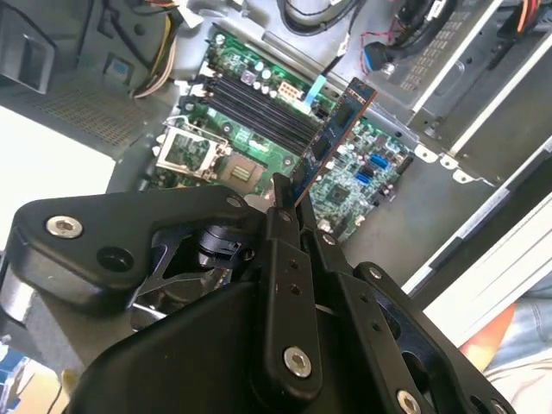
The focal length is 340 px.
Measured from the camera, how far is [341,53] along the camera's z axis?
309 mm

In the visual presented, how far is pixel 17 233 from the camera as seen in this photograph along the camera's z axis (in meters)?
0.06

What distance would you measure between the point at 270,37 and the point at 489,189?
0.24 metres

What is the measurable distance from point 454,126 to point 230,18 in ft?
0.81

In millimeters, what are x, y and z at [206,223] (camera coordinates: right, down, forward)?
(-20, 5, 100)

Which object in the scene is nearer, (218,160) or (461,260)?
(461,260)

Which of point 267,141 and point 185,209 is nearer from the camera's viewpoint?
point 185,209

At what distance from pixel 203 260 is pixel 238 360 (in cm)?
4.6

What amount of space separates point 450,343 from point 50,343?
9.8cm

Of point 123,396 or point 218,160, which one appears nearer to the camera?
point 123,396

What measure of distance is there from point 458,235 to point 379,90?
0.14m

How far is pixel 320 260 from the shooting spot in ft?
0.36

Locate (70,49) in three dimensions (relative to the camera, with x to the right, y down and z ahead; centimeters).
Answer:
(-19.1, -14.6, 31.4)

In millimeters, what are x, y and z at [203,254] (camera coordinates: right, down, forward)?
(-23, 15, 107)

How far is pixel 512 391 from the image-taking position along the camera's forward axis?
824 millimetres

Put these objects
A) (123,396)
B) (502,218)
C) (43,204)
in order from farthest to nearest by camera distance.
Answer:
(502,218) > (43,204) > (123,396)

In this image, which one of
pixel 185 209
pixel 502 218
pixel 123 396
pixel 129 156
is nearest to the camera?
pixel 123 396

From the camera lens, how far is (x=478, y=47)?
336mm

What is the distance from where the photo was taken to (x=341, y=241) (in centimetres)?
43.3

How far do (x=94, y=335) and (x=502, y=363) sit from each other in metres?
1.09

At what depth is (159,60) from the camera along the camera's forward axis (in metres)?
0.33

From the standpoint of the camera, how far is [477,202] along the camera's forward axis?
0.27 m

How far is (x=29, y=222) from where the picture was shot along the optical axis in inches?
2.62
